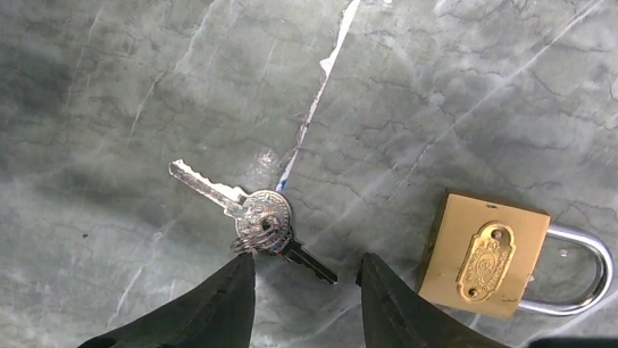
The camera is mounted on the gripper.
[request] If you faced the camera, which of your ears, right or left, would be nearer to the brass padlock?
(a) left (b) right
[reply] (a)
[request] For an arm entering from the right edge of the camera's view, which of the small metal key @ <260, 214> or the brass padlock is first in line?
(a) the small metal key (b) the brass padlock
[reply] (b)
